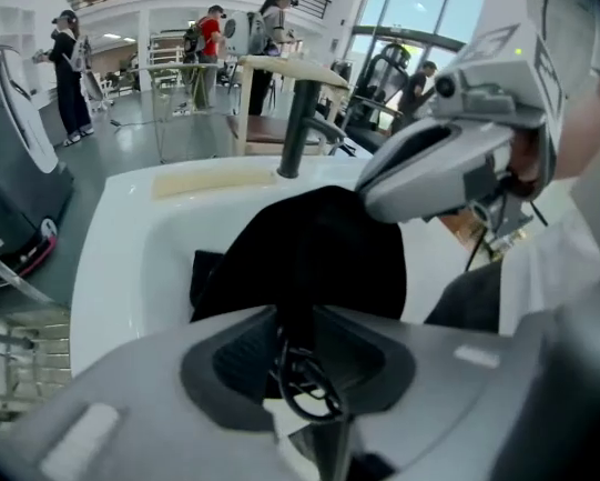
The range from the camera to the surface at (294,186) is 12.6 inches.
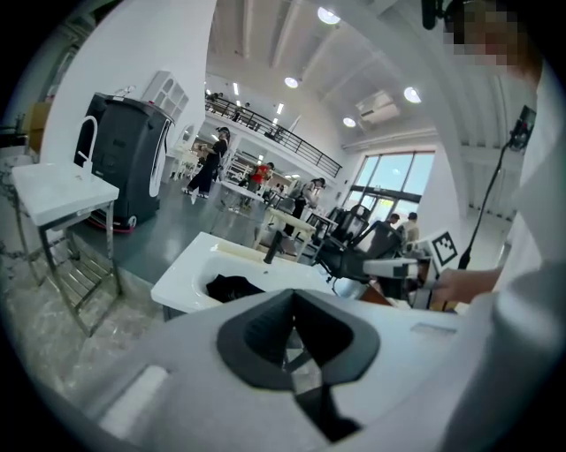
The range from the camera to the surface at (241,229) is 84.7 inches.
